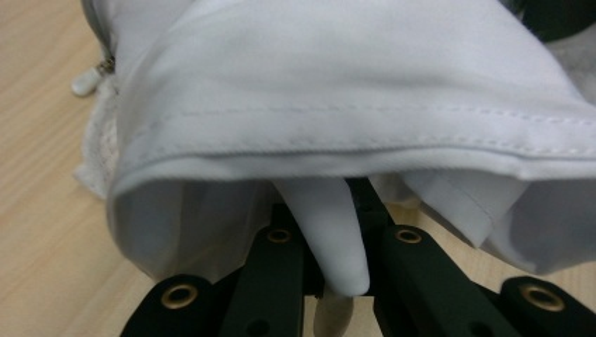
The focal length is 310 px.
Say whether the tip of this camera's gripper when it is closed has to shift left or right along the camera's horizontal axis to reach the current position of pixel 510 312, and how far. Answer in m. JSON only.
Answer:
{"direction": "right", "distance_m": 0.029}

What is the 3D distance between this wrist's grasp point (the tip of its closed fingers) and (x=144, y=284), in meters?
0.085

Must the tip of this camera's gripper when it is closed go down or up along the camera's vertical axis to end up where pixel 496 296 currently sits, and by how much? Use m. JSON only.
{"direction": "down", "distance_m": 0.019}

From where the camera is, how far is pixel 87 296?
0.121m

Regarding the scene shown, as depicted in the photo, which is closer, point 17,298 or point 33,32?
point 17,298

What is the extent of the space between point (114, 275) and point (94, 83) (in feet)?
0.386

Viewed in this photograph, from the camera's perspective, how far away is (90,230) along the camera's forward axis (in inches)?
5.29

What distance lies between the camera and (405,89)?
0.180 feet

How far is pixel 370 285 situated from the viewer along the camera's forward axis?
0.250 ft

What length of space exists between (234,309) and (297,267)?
16mm

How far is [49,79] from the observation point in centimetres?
17.9

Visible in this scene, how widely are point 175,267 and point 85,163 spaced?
104mm

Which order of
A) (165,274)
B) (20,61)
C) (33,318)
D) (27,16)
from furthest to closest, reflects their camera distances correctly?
(27,16) → (20,61) → (33,318) → (165,274)

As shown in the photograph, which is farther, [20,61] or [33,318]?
[20,61]

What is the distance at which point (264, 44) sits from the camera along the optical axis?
0.201 ft

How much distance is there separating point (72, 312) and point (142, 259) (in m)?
0.072

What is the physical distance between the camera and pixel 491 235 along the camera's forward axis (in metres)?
0.098

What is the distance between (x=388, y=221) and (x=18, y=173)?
173 mm

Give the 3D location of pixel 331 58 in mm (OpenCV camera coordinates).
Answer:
(7, -21, 59)

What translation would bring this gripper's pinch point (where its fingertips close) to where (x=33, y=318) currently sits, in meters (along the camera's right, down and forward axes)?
(-0.112, 0.051, 0.004)

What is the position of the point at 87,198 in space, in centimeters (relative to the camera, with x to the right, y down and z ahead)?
(-9.8, 1.5, 14.2)

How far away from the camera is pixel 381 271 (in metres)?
0.071

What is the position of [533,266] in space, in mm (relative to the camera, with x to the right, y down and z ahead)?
(74, 31, 94)

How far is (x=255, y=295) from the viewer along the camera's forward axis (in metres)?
0.054

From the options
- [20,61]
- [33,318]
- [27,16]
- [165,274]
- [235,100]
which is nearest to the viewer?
[235,100]

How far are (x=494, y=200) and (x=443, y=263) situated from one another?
0.042 m

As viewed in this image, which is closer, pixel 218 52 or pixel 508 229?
pixel 218 52
